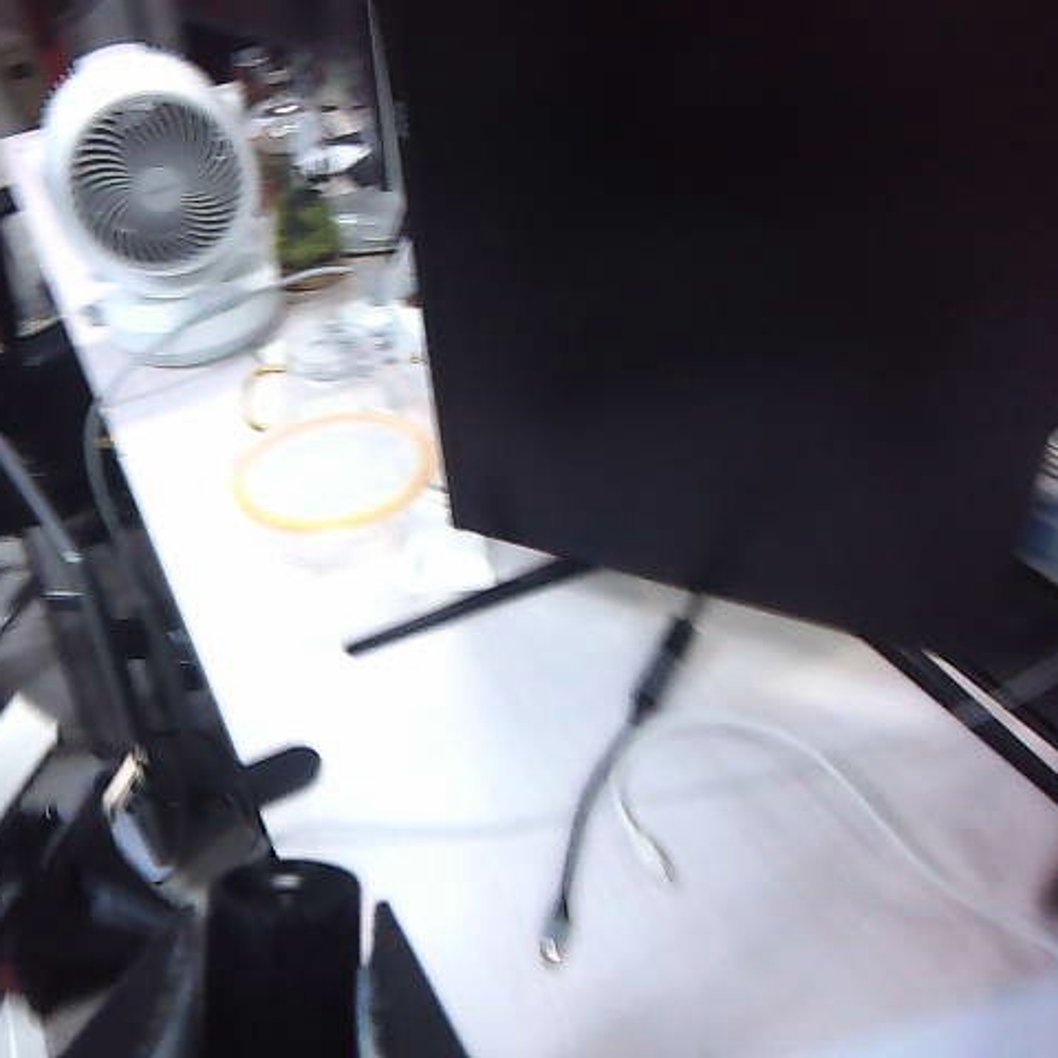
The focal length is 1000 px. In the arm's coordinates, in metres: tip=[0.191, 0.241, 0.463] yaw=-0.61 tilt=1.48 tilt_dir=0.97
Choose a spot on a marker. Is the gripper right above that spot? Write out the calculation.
Marker: pixel (281, 933)
Spot straight below the gripper: (293, 916)
Gap right in the picture ≈ 0.000 m
Gap up in the picture ≈ -0.005 m
Picture right, in the arm's axes = (cos(yaw), sin(yaw)) = (cos(-0.61), sin(-0.61)) = (0.820, -0.573)
Picture up, in the arm's axes = (-sin(yaw), cos(yaw)) = (0.573, 0.820)
Move = gap right * picture right + gap up * picture up = 0.000 * (0.820, -0.573) + (-0.005) * (0.573, 0.820) = (-0.003, -0.004) m
Target = tip + move = (0.191, 0.241) + (-0.003, -0.004) = (0.188, 0.237) m
Distance to move = sqrt((-0.003)^2 + (-0.004)^2) = 0.005 m
Lined up (within 0.02 m)? 0.005 < 0.02, so yes
